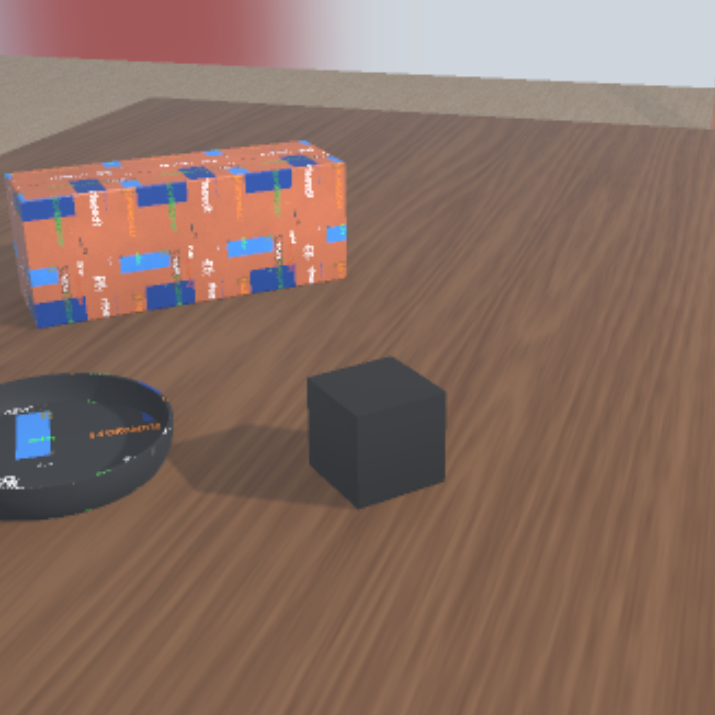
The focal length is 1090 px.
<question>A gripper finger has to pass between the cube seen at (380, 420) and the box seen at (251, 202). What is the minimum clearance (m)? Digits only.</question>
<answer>0.17</answer>
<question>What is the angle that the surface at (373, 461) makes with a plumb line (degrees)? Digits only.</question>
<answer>0</answer>
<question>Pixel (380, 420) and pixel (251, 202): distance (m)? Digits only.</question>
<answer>0.21</answer>
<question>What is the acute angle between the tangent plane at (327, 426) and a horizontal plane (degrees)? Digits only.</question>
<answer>90</answer>
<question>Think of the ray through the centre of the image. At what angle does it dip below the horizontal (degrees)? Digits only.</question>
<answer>24</answer>
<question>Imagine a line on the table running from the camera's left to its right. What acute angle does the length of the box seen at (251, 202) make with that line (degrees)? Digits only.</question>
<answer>24</answer>
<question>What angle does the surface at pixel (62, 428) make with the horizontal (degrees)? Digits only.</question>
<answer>0</answer>
